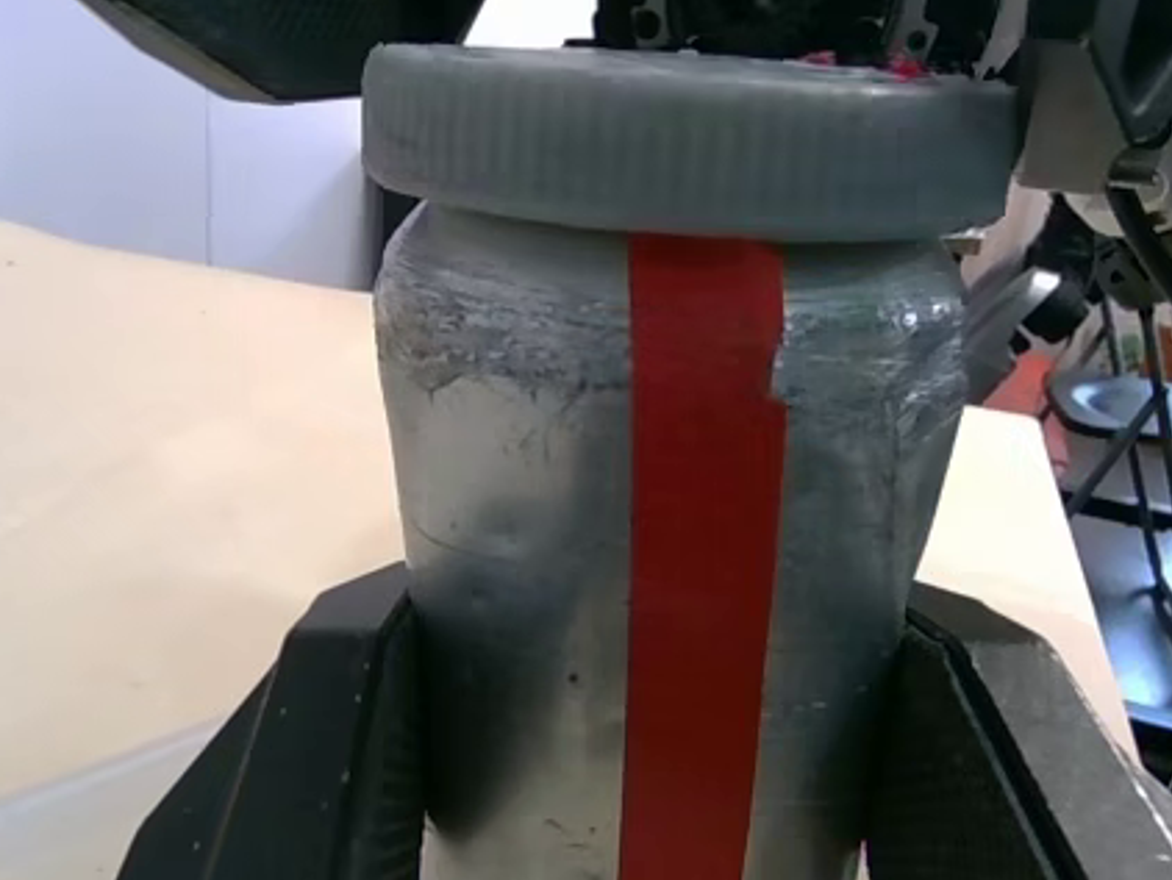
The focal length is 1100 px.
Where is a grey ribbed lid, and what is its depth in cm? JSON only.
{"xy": [612, 140], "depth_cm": 6.4}
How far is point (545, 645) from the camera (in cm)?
7.5
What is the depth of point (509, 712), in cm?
7.9
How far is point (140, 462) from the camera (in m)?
0.451
